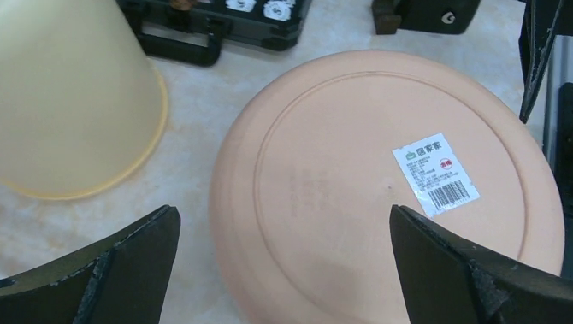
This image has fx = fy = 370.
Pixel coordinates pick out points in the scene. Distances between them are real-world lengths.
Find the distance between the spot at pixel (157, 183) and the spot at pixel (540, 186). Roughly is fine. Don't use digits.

forty centimetres

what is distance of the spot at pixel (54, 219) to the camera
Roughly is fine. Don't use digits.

forty-four centimetres

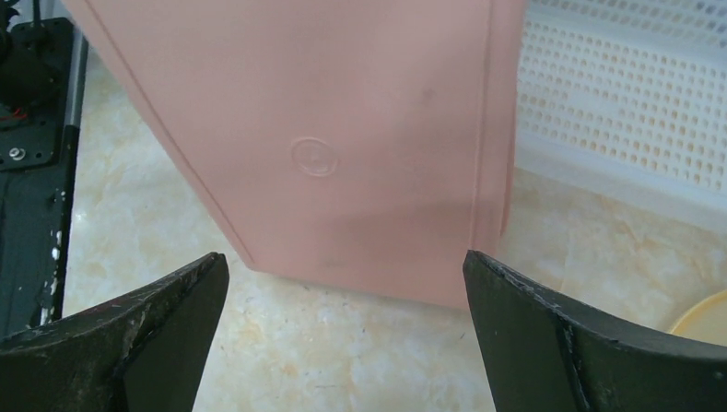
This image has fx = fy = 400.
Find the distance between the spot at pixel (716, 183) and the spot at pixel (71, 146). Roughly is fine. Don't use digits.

sixty-six centimetres

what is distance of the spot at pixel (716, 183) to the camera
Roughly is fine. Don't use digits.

thirty-eight centimetres

